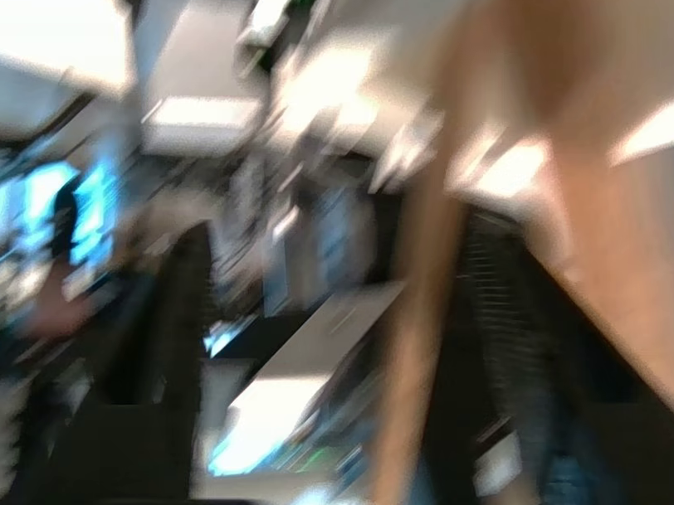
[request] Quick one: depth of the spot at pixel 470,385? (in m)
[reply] 0.356
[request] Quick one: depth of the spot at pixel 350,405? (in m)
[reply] 0.382
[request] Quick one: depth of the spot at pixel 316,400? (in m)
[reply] 0.353
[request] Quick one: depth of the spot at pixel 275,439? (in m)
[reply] 0.380
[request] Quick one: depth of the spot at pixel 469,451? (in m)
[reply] 0.332
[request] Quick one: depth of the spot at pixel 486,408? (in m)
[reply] 0.348
